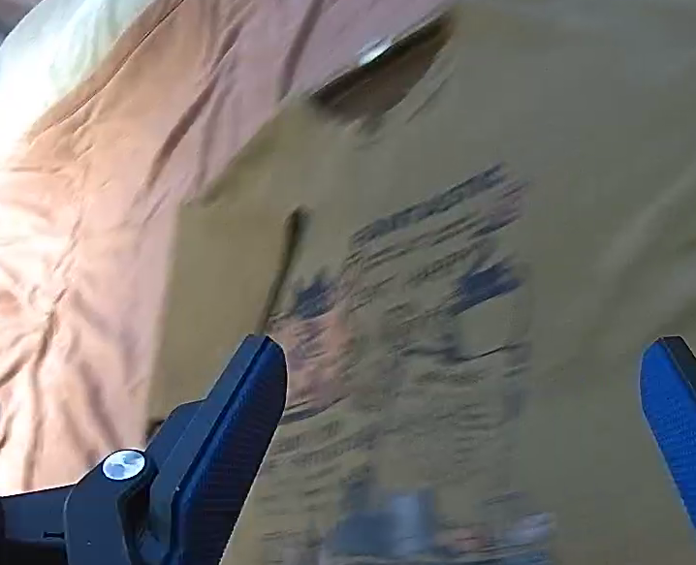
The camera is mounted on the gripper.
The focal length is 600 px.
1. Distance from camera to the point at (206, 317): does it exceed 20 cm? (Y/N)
Y
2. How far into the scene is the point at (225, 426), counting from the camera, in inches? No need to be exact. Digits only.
4
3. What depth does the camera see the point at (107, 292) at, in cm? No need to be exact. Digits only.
71
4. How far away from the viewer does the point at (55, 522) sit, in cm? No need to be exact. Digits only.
8
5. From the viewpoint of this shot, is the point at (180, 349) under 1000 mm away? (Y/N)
Y
